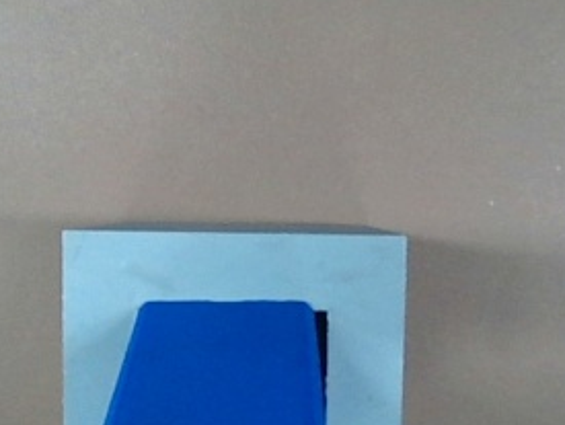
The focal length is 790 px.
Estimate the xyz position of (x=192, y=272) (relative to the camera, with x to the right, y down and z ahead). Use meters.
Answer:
(-0.023, 0.015, 0.203)

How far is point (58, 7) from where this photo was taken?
0.277 metres

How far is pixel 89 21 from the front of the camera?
278 millimetres

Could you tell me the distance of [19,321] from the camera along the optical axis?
28.7 centimetres

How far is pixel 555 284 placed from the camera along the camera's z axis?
0.942ft

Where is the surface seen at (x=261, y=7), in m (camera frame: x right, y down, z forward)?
(-0.007, -0.071, 0.278)

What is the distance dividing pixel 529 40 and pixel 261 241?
13.6 centimetres

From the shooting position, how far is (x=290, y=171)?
0.283m

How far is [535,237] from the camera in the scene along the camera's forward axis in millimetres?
286

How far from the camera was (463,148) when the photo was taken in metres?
0.283

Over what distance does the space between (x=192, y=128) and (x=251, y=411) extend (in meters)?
0.148

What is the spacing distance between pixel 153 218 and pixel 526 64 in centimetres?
14.2

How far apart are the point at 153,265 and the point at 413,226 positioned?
11.5 centimetres

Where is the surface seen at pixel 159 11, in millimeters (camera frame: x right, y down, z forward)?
(-43, -70, 278)

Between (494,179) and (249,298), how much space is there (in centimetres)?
12.1

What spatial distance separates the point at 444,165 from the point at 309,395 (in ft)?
0.473

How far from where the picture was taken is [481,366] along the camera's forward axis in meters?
0.290

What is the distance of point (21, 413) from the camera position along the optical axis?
291 millimetres
